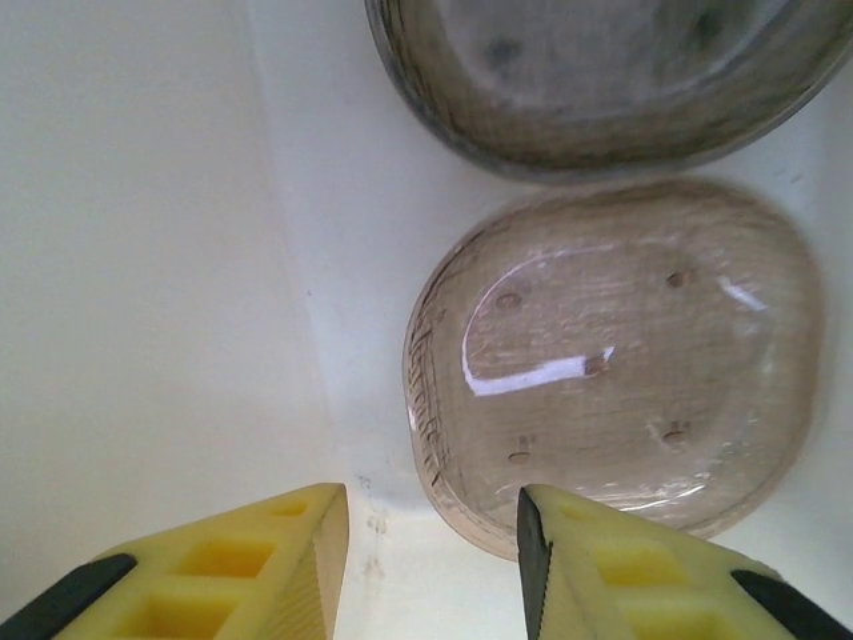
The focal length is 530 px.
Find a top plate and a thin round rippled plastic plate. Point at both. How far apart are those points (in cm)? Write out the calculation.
Top plate: pixel (547, 90), depth ~ 16.8 cm
Thin round rippled plastic plate: pixel (615, 340), depth ~ 20.4 cm
Offset in the image plane ~ 8.9 cm
Depth offset = 20.4 - 16.8 = 3.6 cm
Total distance = sqrt(offset in the image plane**2 + depth offset**2) = sqrt(8.9**2 + 3.6**2) = 9.6 cm
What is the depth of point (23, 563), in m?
0.254
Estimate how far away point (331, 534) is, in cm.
8.5
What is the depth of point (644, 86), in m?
0.165
